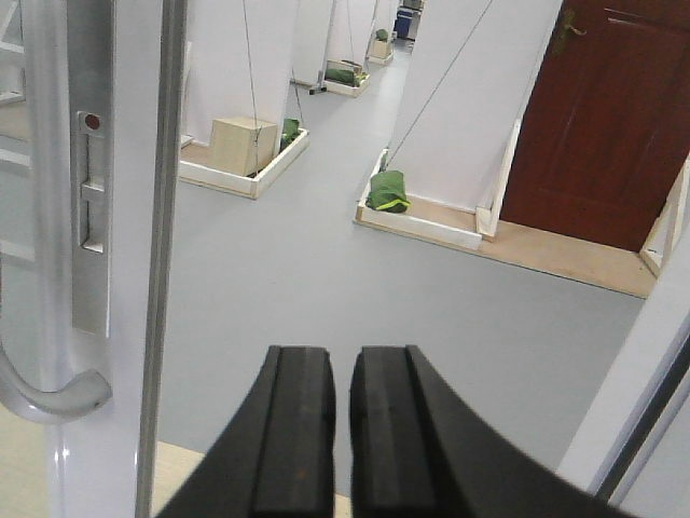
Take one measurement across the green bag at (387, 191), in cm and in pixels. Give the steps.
Actual size ≈ 17.4 cm
Edges: (370, 191), (404, 191)
Size in the image = 404 - 370 = 34 px
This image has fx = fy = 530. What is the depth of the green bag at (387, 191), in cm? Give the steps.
Depth = focal length * actual size / size in the image = 530 * 17.4 / 34 = 271.2 cm
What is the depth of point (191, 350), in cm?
155.3
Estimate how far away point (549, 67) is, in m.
2.66
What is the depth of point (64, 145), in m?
0.33
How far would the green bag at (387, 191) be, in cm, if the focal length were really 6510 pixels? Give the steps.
Depth = focal length * actual size / size in the image = 6510 * 17.4 / 34 = 3331.6 cm
